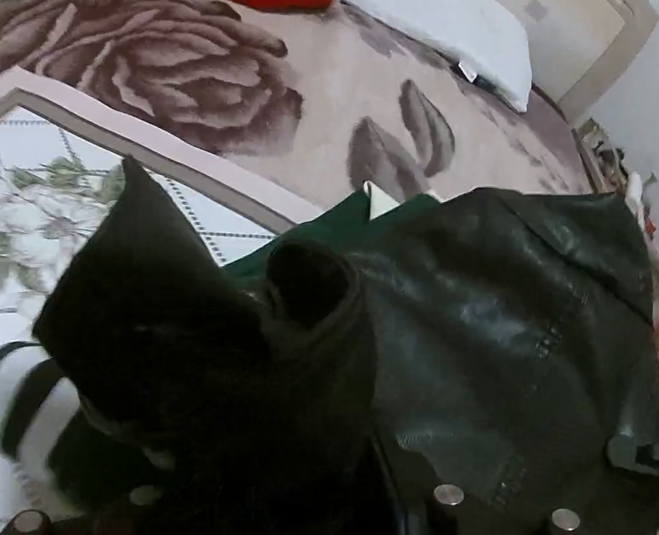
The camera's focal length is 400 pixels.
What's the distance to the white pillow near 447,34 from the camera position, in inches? Around 32 in
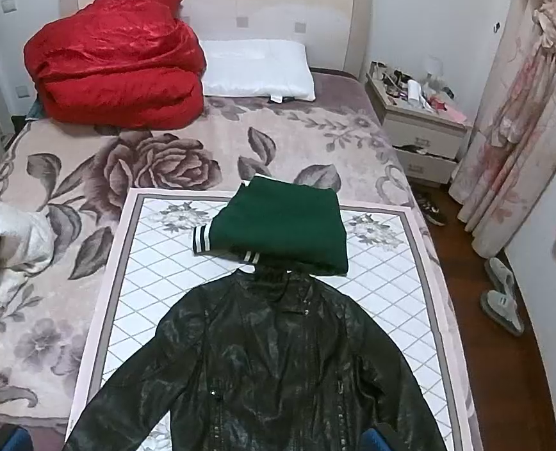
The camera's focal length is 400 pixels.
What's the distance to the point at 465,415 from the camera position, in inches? Around 32 in
